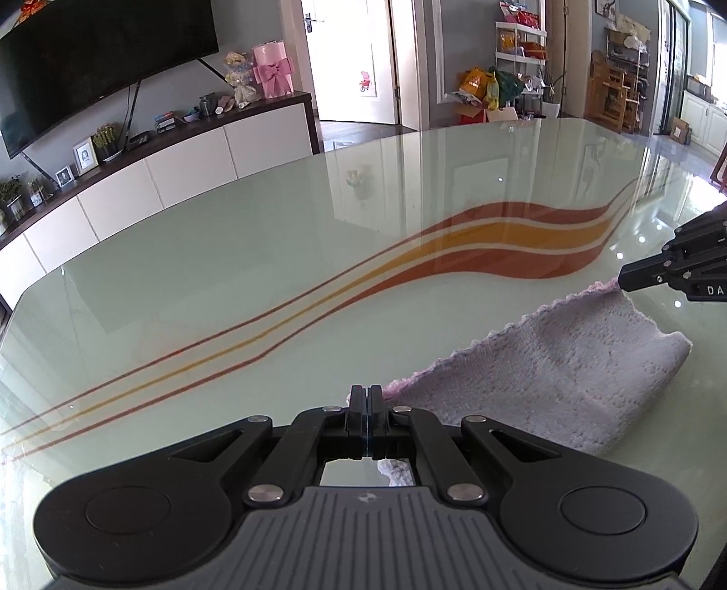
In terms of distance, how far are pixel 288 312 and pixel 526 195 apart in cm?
31.2

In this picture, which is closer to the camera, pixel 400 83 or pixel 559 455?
pixel 559 455

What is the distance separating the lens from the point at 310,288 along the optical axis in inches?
10.95

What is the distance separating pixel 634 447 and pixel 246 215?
44.2 cm

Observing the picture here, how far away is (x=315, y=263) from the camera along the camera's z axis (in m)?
0.30

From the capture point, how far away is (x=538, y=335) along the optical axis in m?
0.20

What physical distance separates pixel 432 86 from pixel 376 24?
599mm

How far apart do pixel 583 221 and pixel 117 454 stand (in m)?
0.49

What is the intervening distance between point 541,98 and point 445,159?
2326 millimetres

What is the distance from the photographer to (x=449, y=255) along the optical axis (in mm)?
293

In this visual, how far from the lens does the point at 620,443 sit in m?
0.15

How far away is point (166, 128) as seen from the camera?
50.53 inches

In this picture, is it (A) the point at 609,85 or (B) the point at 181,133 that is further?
(A) the point at 609,85

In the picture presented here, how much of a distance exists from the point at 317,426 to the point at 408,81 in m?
2.33

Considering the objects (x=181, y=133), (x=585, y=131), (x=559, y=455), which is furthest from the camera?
(x=181, y=133)

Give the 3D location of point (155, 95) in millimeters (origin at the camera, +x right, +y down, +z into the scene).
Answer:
(-1050, -1085, 1178)

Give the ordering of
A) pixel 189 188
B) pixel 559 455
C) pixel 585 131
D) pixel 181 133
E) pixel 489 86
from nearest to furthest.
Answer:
pixel 559 455 < pixel 585 131 < pixel 181 133 < pixel 189 188 < pixel 489 86

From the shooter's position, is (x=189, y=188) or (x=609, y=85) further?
(x=609, y=85)

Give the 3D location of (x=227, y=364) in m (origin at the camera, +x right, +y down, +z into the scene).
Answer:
(-0.101, 0.037, 0.230)

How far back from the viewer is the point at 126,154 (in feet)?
3.81

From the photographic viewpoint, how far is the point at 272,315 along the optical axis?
26.0 centimetres

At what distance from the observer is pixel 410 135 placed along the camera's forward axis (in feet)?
1.79

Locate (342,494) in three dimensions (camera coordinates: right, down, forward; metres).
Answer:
(-0.005, 0.036, 0.062)
